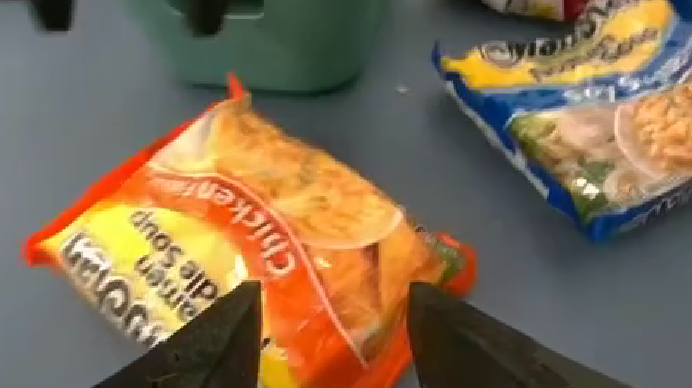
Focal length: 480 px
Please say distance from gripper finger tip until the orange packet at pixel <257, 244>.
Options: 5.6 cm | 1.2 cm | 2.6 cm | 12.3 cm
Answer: 5.6 cm
